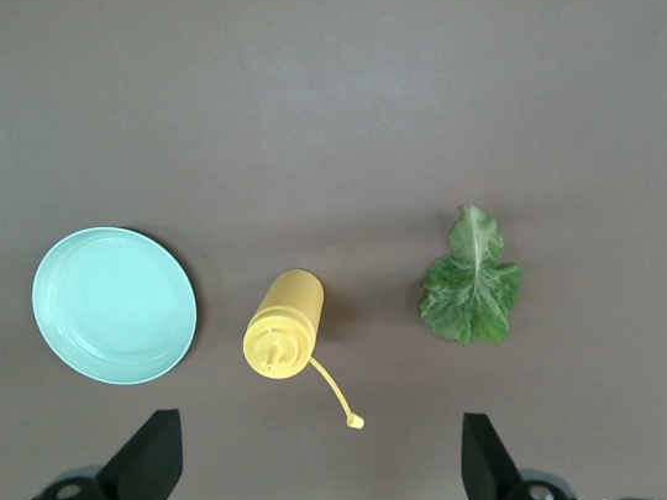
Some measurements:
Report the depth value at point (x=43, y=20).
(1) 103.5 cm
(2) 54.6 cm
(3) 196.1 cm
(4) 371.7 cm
2
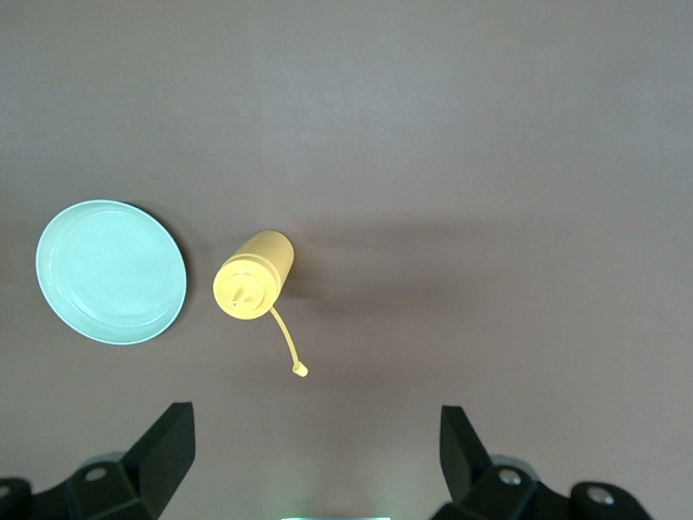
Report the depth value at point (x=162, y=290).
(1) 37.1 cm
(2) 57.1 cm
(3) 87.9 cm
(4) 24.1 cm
2
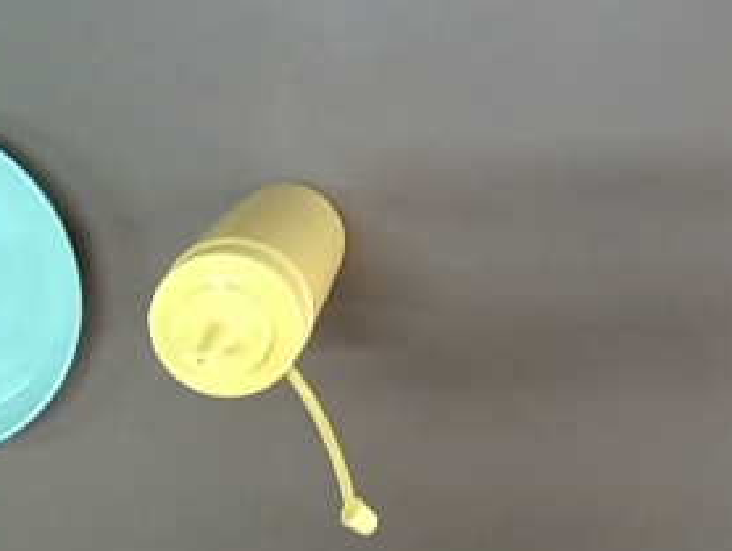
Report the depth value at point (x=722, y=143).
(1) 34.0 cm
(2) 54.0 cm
2
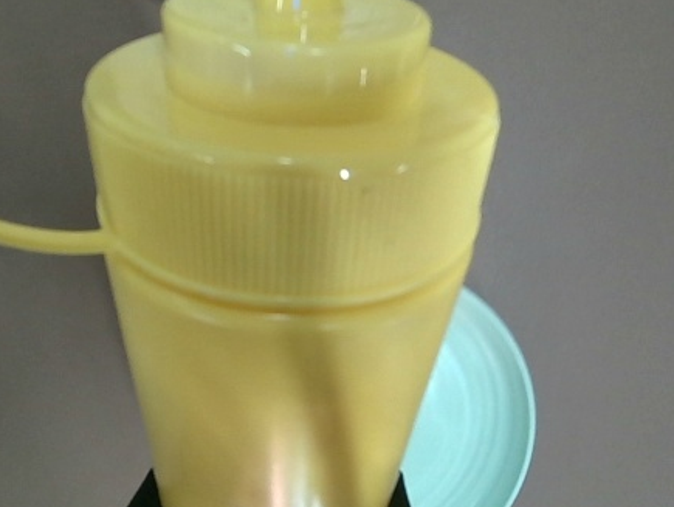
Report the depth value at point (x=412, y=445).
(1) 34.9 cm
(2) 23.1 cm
1
